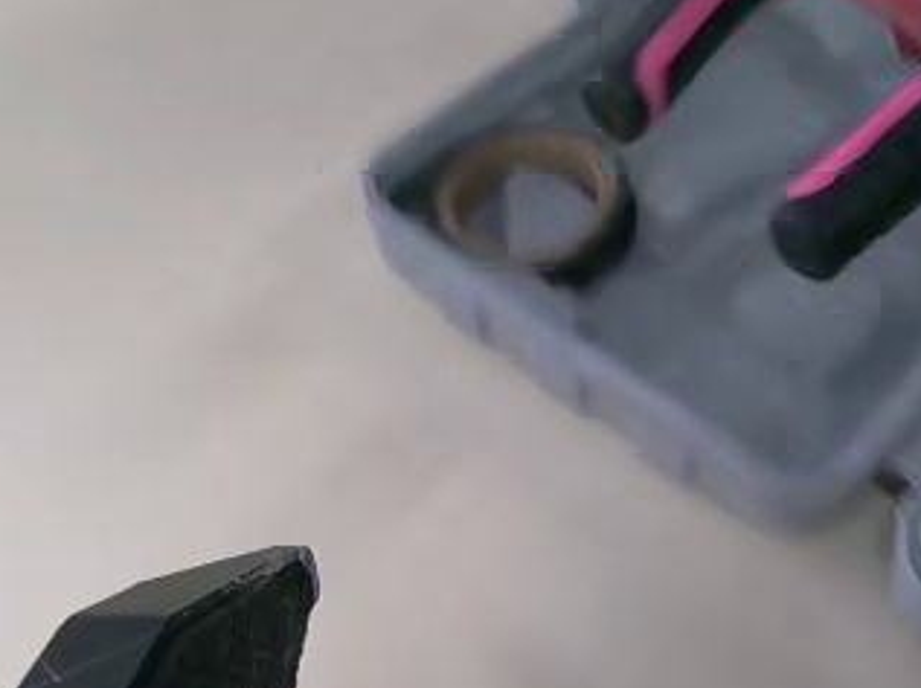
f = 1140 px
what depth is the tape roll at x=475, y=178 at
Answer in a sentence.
The z-distance from the camera to the tape roll at x=475, y=178 is 241 millimetres.
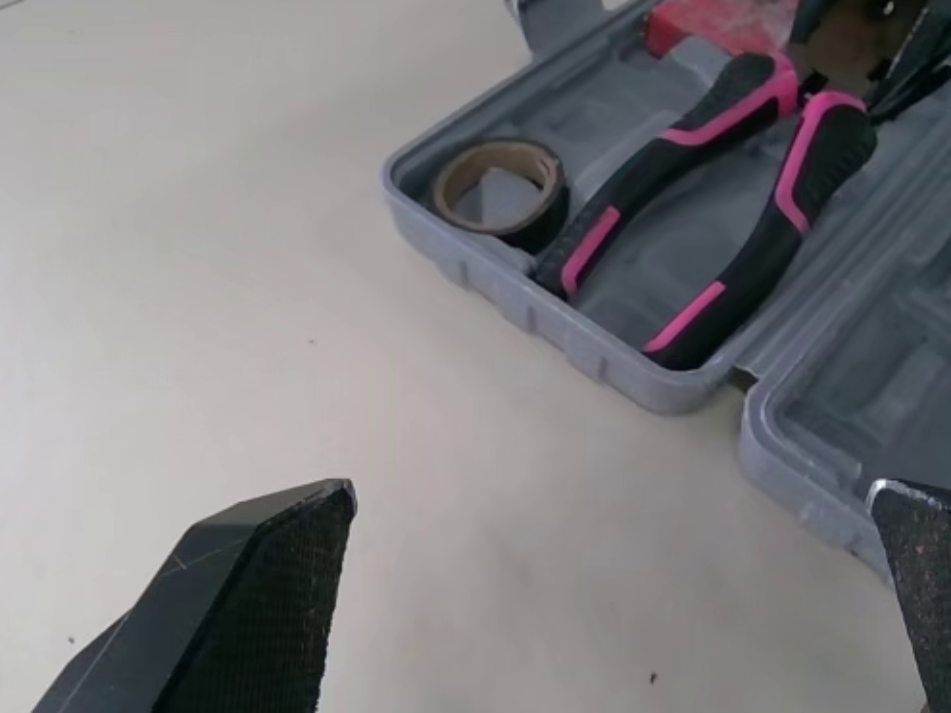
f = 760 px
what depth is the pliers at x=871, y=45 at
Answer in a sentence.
The z-distance from the camera to the pliers at x=871, y=45 is 226 millimetres.
